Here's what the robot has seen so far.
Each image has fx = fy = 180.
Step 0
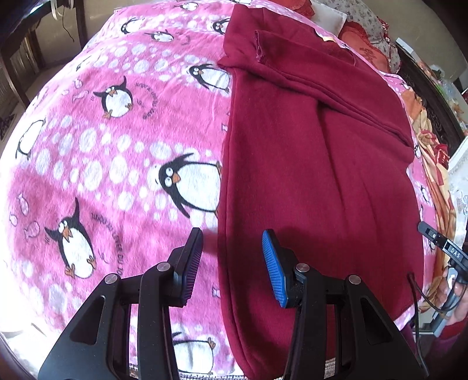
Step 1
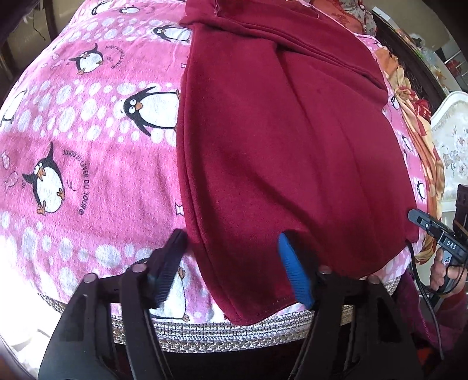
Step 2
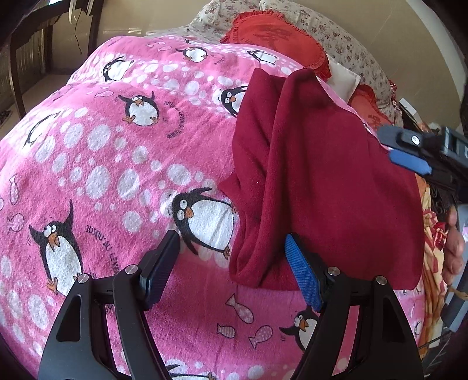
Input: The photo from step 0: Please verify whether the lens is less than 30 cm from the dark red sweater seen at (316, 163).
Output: yep
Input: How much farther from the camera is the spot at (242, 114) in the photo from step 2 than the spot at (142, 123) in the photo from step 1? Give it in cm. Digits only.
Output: 3.8
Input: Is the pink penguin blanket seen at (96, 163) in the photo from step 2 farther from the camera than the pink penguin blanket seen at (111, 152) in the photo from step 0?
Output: nope
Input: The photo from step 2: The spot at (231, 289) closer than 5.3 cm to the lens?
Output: nope
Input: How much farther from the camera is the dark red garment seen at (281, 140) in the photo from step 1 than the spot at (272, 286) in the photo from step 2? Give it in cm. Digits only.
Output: 2.7
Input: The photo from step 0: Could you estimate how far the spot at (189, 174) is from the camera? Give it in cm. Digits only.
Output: 14.0
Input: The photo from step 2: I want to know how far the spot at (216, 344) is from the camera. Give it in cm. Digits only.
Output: 8.7
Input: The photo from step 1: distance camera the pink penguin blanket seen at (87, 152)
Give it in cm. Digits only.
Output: 10.5
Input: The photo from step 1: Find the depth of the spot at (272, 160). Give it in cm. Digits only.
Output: 13.7
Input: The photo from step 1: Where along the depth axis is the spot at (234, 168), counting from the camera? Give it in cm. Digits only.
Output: 12.8
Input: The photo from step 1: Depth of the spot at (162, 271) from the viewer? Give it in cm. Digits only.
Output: 7.5
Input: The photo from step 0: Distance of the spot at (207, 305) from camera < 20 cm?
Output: yep
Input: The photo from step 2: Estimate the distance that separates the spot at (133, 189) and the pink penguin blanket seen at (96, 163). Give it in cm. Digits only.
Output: 3.6
